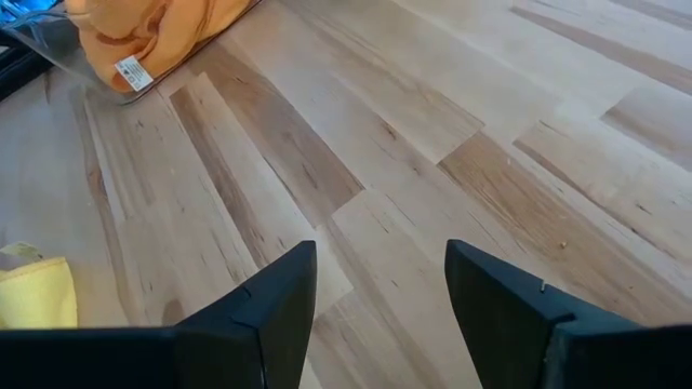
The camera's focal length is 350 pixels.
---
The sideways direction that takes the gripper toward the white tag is left.
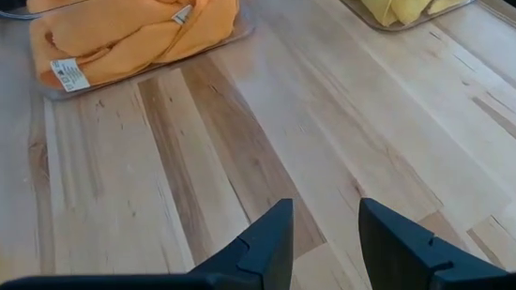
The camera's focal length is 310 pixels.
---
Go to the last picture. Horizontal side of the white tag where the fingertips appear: right
